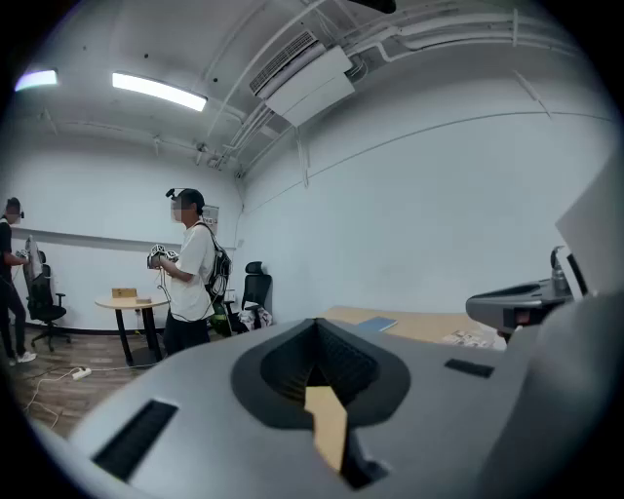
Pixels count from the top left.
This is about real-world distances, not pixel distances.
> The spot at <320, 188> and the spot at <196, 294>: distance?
roughly 143.3 cm
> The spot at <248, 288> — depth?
roughly 196.7 cm
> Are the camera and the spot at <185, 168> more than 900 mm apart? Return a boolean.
true
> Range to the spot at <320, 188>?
roughly 147.5 cm
